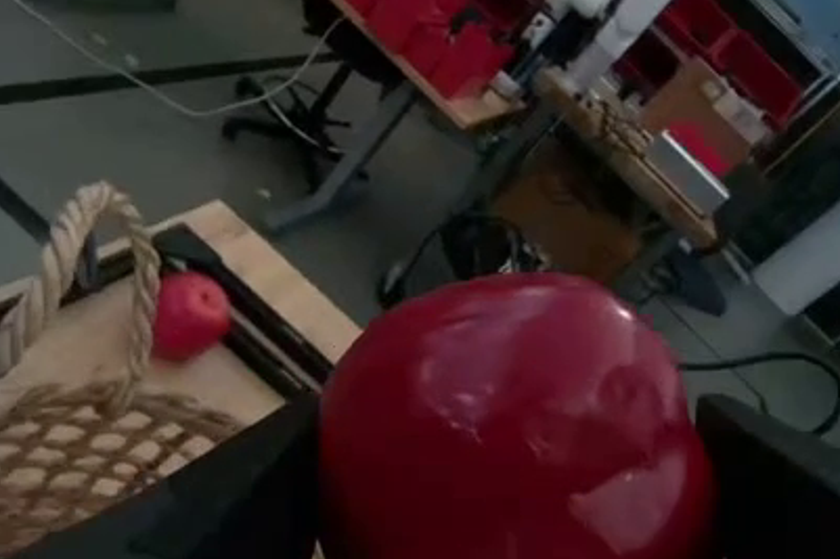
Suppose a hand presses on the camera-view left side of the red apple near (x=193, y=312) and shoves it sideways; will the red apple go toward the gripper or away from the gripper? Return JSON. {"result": "toward the gripper"}
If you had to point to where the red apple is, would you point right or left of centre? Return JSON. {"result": "left"}
